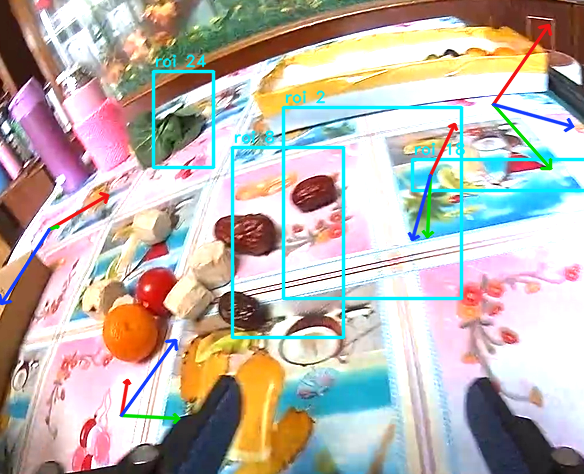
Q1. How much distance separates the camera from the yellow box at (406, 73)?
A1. About 29.5 centimeters.

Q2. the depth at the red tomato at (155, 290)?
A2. Maybe 21.7 centimeters.

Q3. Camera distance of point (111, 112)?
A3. It's about 49.8 centimeters away.

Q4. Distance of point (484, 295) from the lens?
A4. 15.5 centimeters from the camera.

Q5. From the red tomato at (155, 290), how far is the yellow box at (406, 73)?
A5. It's about 27.0 centimeters.

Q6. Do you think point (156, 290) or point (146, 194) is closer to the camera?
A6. The closer one is point (156, 290).

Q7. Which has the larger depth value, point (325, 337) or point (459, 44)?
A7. Point (459, 44) is the farther one.

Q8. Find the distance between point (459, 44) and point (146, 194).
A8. It comes to 43.4 centimeters.

